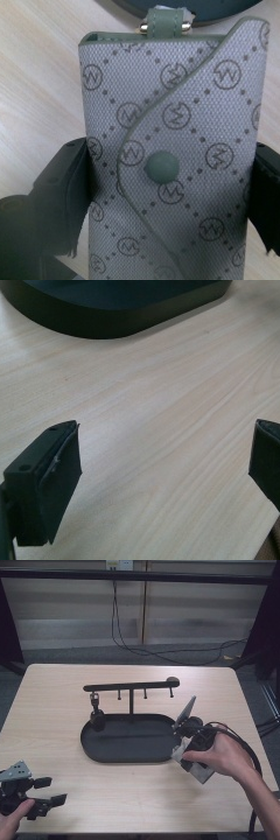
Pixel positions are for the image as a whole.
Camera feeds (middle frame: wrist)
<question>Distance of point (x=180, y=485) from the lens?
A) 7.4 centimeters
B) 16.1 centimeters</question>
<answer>B</answer>
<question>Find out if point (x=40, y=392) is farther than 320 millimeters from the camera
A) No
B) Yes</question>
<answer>A</answer>
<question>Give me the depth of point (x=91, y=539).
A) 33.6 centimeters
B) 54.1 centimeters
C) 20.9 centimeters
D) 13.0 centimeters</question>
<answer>D</answer>
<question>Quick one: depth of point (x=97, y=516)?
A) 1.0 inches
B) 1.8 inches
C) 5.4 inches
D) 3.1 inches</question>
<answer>C</answer>
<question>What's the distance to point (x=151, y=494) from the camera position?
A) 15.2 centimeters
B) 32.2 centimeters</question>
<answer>A</answer>
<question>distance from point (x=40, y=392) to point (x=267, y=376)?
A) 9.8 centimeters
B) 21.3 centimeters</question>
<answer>B</answer>
